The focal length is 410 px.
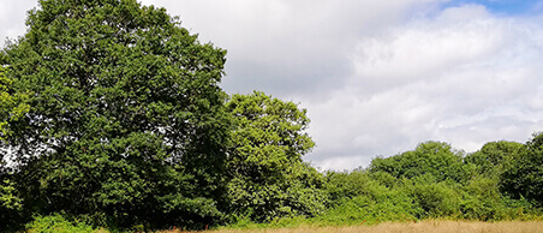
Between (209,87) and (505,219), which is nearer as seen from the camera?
(209,87)

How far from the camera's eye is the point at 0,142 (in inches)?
660

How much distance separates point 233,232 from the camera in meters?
14.2

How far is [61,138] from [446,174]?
5839cm

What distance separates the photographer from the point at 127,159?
17271mm

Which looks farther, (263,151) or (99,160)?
(263,151)

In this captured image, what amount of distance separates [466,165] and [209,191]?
57.9 meters

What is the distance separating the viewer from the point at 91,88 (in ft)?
60.3

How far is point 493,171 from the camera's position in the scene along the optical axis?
54.9 metres

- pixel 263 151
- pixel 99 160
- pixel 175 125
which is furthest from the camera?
pixel 263 151

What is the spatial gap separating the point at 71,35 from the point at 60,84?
2416mm

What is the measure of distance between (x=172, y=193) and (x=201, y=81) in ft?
18.1

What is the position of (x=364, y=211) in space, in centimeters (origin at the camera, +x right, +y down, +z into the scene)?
(558, 572, 2426)

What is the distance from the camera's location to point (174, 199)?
61.4 feet

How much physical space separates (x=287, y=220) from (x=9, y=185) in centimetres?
1366

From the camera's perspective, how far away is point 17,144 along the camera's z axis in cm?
1848

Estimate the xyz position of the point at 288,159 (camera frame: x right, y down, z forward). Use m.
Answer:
(1.11, 2.70, 25.68)

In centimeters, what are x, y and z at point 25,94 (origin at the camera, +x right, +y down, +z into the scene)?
(-995, -90, 1673)

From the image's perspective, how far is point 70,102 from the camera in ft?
55.2

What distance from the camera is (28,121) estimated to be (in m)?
18.2

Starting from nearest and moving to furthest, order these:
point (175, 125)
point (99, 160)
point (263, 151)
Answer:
point (99, 160) → point (175, 125) → point (263, 151)

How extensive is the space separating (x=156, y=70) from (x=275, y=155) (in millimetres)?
9288

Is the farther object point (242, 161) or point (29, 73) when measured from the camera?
point (242, 161)
